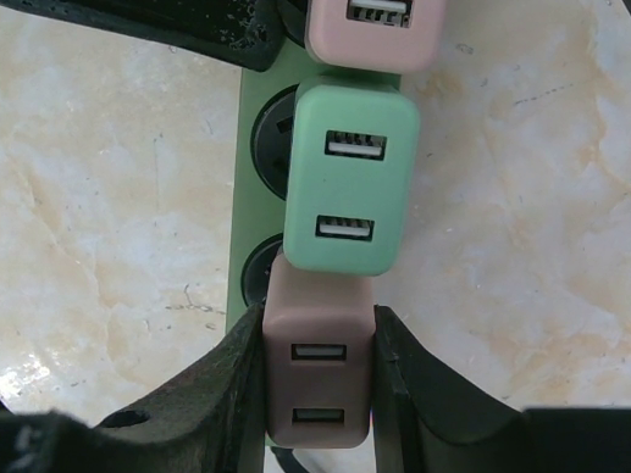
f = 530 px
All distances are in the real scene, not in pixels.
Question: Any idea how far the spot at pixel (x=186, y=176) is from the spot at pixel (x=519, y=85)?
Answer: About 0.120 metres

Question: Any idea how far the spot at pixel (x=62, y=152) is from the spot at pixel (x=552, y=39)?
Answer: About 0.171 metres

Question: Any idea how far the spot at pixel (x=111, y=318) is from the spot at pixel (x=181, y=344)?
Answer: About 0.028 metres

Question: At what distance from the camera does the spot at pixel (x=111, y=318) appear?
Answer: About 0.207 metres

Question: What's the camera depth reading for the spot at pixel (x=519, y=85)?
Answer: About 0.178 metres

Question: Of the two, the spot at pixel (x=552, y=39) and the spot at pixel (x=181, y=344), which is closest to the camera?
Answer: The spot at pixel (x=552, y=39)

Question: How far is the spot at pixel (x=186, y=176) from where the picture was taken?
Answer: About 0.188 metres

